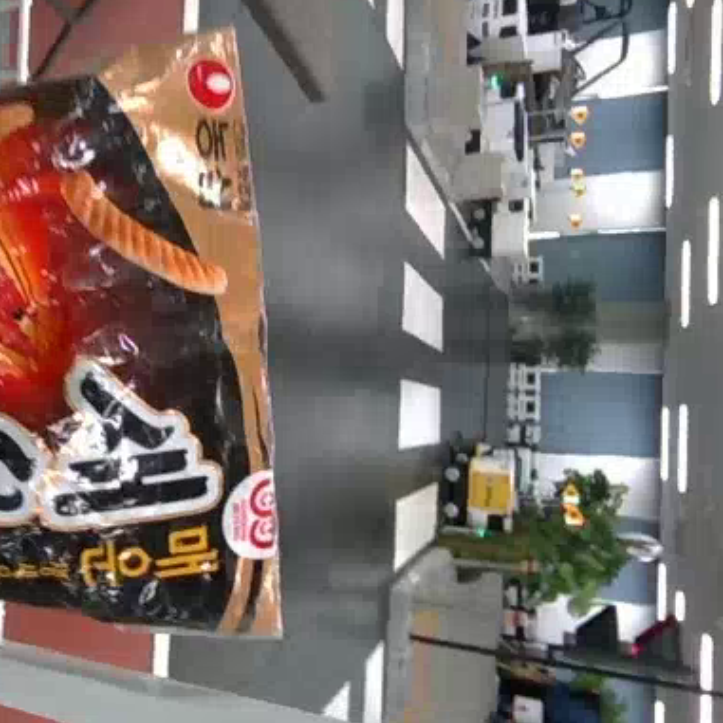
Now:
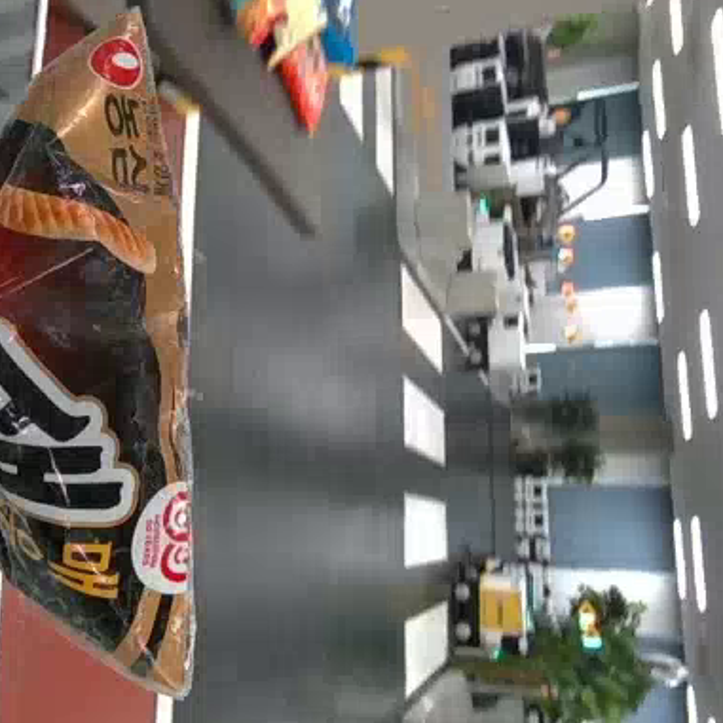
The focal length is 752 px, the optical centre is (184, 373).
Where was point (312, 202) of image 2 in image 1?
[324, 66]
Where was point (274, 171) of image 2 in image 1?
[285, 30]
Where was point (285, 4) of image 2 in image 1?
out of view
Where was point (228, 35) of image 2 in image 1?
out of view
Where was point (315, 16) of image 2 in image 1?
out of view
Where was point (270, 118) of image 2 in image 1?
out of view
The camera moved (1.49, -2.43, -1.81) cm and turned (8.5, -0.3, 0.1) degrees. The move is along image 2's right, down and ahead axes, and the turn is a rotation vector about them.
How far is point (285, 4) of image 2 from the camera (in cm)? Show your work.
In image 1: out of view, so can't triangulate
Depth ≈ 125.0 cm
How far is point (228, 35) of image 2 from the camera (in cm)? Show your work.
In image 1: out of view, so can't triangulate
Depth ≈ 119.3 cm
